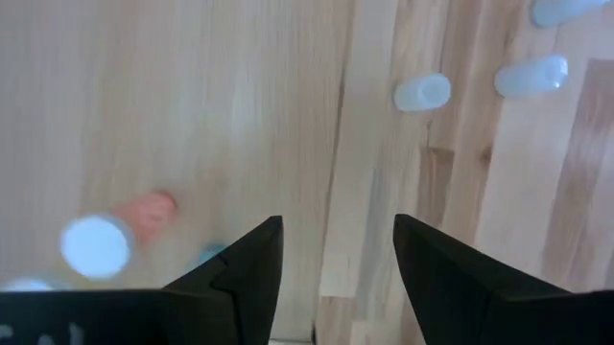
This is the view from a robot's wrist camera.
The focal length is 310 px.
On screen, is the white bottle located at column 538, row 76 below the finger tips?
No

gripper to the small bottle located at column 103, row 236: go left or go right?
Left

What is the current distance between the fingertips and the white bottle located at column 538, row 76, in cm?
About 27.9 centimetres

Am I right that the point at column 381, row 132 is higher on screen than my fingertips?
Yes

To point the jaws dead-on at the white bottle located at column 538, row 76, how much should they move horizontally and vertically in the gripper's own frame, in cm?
Right by 19.5 centimetres / up by 4.6 centimetres

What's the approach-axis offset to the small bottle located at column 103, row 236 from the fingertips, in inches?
About 0.5 inches

